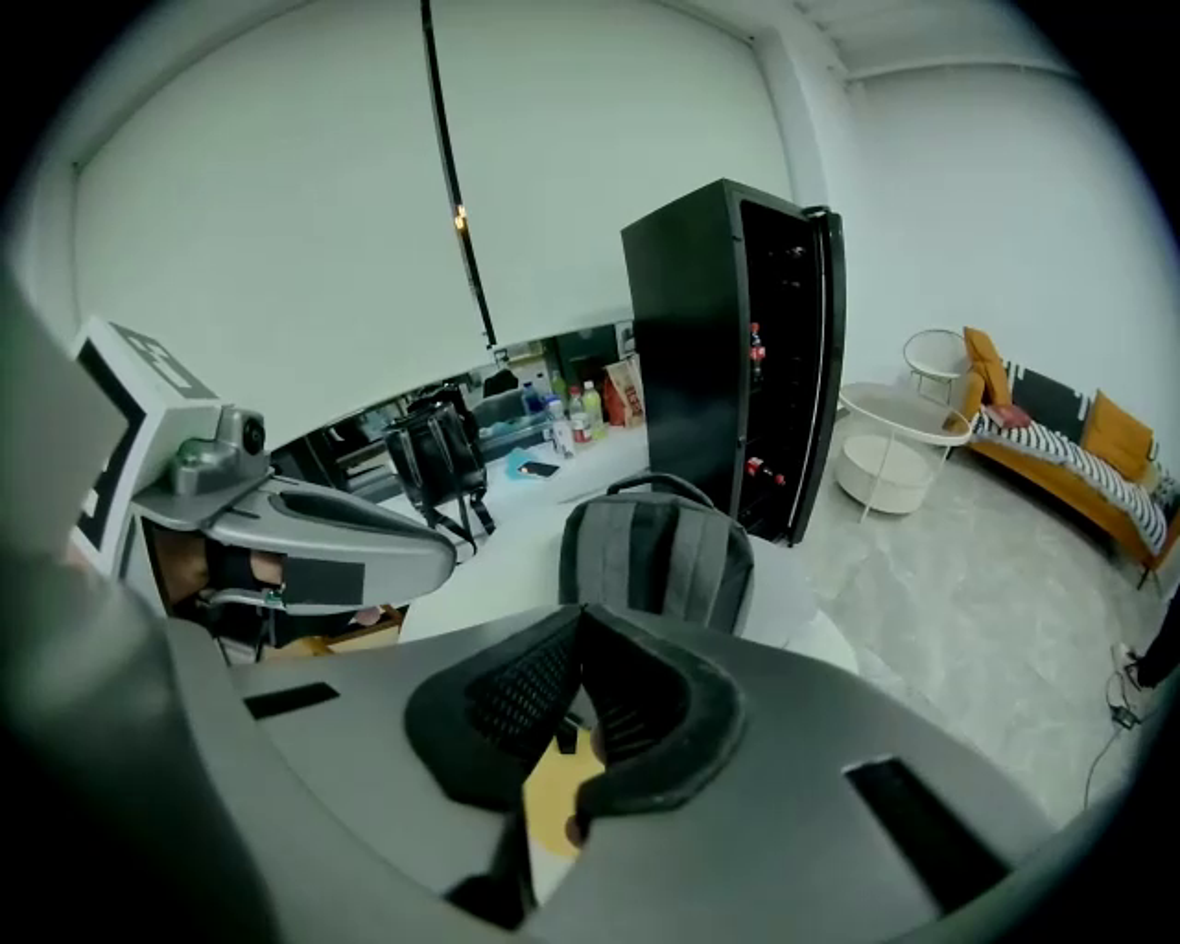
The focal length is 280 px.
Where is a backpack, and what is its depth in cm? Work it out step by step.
Pixel: (653, 557)
Edges: (562, 533), (753, 566)
Apparent size = √((753 - 562)² + (566 - 533)²) = 194 px
Physical size ≈ 26.6 cm
Distance from the camera = focal length × physical size / apparent size = 280 × 26.6 / 194 = 38.4 cm
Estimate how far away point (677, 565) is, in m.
0.318
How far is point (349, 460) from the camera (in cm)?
107.3
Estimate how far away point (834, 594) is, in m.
0.679
